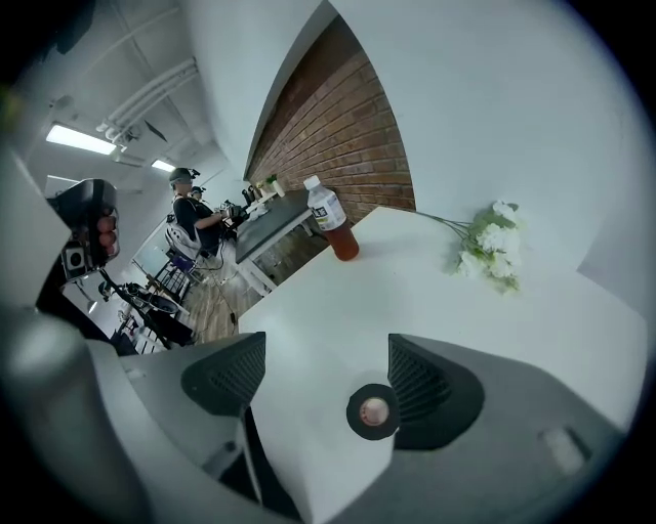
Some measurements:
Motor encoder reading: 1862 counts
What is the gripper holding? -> The jaws are open with nothing gripped between them, though a round black object sits right by one jaw.
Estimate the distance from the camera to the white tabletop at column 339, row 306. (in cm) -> 31.3 centimetres
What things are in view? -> Bottle, white flowers, round black roll, tables, seated person, brick wall, ceiling lights.
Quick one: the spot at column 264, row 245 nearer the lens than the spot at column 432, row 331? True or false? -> false
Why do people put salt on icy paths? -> Salt lowers the freezing point of water, which helps the ice melt.
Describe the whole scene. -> An open gripper faces a white table with a bottle of reddish-brown liquid, a bunch of white flowers and a round black object on it. Behind it, a person in dark clothes and a cap sits at another table near a brick wall. The room has white walls, a wood-look floor and bright ceiling lights.
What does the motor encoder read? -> The motor encoder reads 1862 counts.
